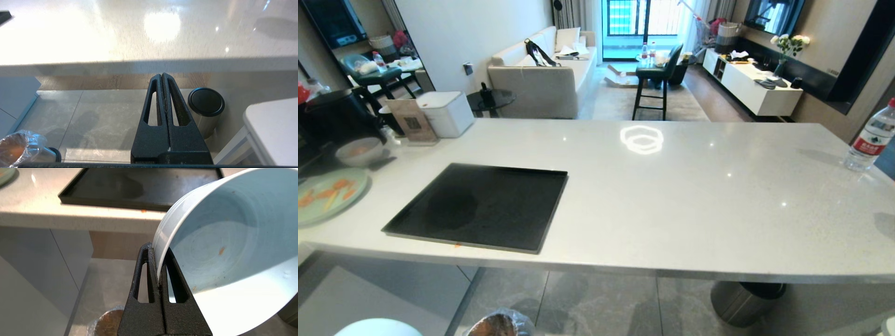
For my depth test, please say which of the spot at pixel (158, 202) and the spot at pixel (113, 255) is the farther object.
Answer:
The spot at pixel (113, 255)
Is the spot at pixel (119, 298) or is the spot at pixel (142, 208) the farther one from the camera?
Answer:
The spot at pixel (119, 298)
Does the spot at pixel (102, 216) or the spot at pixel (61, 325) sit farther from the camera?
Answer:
The spot at pixel (61, 325)
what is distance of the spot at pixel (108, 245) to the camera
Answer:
144.6 cm
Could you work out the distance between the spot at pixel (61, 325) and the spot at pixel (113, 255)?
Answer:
64.6 cm
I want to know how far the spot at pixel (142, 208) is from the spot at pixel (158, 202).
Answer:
4.2 cm
